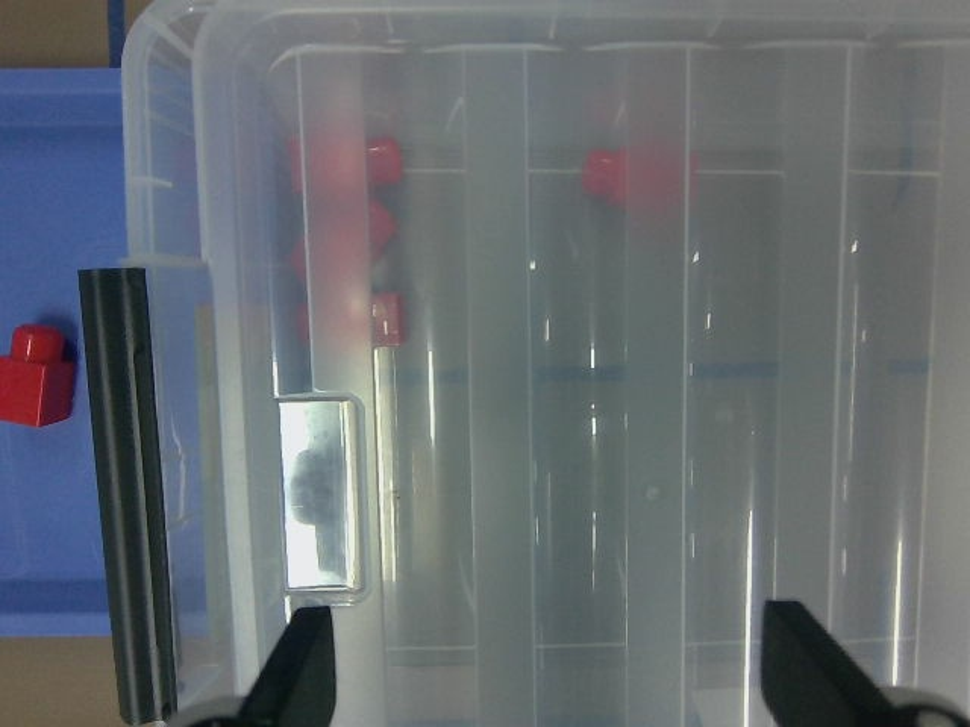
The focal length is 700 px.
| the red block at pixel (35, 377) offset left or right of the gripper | 278 mm left |
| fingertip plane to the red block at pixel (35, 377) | 249 mm |
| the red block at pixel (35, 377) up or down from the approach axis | up |
